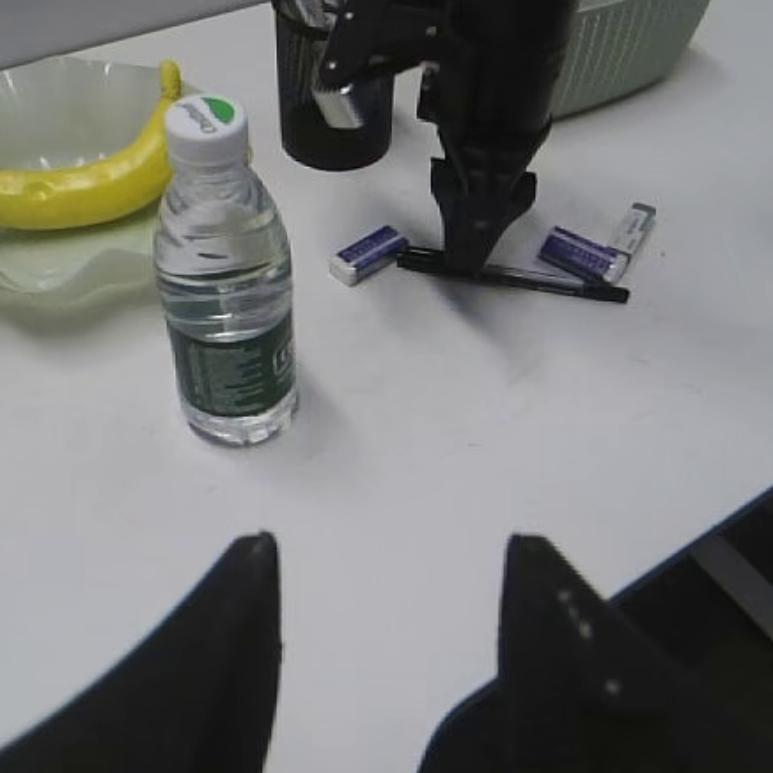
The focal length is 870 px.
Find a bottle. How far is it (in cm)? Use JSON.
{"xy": [220, 234], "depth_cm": 34.9}
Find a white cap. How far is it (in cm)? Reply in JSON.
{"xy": [204, 124], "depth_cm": 32.3}
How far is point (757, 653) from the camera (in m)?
1.08
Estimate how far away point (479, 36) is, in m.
0.39
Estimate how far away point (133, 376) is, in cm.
46.4
